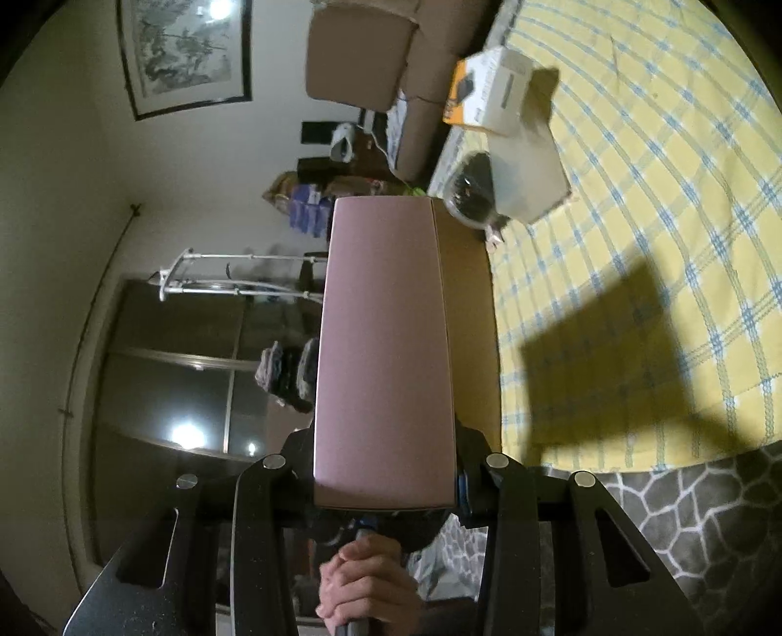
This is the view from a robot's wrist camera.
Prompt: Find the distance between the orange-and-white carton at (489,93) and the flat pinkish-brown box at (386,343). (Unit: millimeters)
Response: They're about 286 millimeters apart.

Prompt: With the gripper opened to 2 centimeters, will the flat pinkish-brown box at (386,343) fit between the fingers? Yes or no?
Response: no

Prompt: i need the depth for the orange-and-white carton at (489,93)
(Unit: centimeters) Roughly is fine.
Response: Approximately 22 centimeters.

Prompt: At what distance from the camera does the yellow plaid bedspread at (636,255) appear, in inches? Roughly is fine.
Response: Maybe 6 inches.

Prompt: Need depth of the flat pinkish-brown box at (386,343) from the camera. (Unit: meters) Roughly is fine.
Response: Around 0.10 meters.

